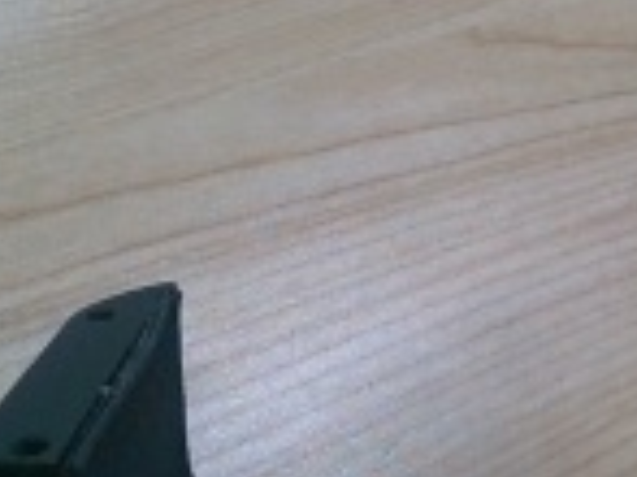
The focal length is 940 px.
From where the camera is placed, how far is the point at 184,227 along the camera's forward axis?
0.407 feet

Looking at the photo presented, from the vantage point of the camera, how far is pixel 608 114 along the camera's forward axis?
0.521ft

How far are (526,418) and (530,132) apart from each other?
50 millimetres

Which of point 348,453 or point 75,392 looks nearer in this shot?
point 75,392

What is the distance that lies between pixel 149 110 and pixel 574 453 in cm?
7.4

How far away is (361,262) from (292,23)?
1.70 inches

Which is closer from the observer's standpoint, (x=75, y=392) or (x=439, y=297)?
(x=75, y=392)

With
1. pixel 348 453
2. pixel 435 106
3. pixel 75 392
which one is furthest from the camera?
pixel 435 106

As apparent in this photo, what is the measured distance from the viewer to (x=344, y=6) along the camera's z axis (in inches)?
6.10

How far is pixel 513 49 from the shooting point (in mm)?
161

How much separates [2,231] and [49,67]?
0.03m

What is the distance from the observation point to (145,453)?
7.9 centimetres

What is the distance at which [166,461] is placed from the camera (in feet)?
0.28

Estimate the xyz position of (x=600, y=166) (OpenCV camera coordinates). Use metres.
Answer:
(0.046, -0.011, 0.151)

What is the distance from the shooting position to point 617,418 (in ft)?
0.41

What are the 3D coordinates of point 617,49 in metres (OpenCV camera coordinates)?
(0.054, -0.034, 0.169)

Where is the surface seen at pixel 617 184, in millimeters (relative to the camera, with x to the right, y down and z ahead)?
(48, -9, 150)

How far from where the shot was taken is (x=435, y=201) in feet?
0.45

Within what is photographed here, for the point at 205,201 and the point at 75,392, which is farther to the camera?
the point at 205,201

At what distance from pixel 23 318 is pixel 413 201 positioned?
0.186 ft

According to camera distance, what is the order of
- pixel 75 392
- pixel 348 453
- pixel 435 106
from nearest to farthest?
pixel 75 392 → pixel 348 453 → pixel 435 106

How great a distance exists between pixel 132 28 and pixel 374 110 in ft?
0.12

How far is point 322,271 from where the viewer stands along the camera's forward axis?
12.6 centimetres
